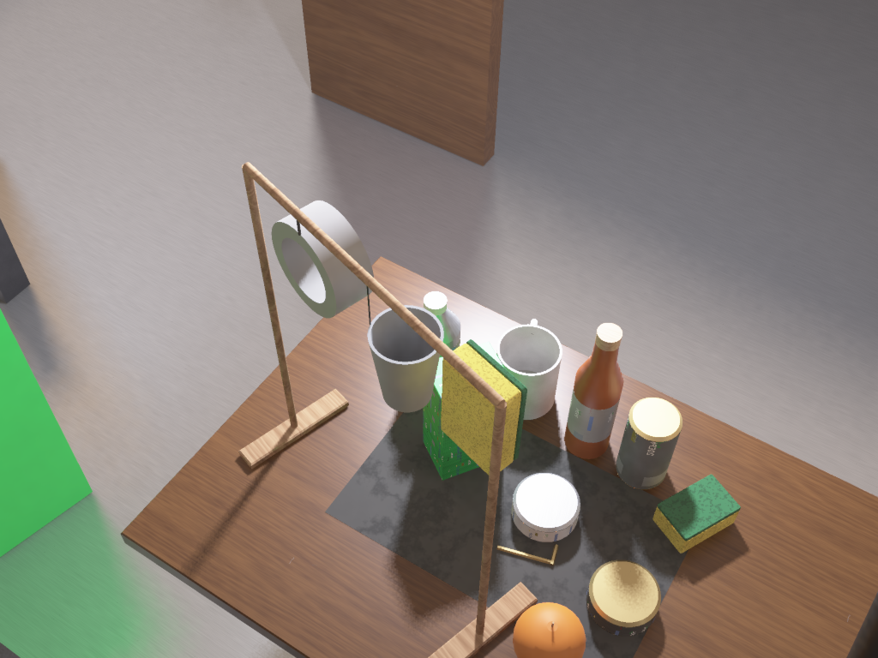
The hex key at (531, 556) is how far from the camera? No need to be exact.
126 centimetres
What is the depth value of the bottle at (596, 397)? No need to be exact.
125 centimetres
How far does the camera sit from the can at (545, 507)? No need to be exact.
127 centimetres
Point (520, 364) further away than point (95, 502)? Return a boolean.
False
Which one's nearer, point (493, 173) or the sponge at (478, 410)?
The sponge at (478, 410)
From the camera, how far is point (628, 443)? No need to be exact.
127 centimetres
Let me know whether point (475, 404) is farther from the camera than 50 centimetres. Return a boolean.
True
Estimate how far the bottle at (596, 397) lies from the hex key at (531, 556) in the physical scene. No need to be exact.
21 centimetres
